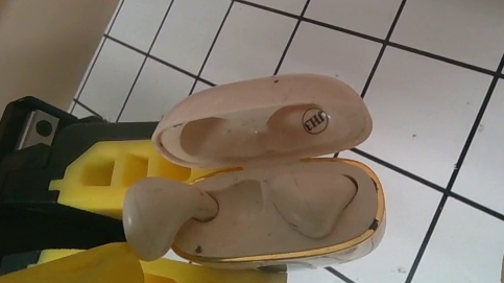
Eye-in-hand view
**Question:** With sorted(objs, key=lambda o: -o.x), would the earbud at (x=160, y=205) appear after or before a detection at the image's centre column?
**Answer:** after

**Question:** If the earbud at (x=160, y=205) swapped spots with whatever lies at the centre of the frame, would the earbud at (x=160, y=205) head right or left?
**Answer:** right

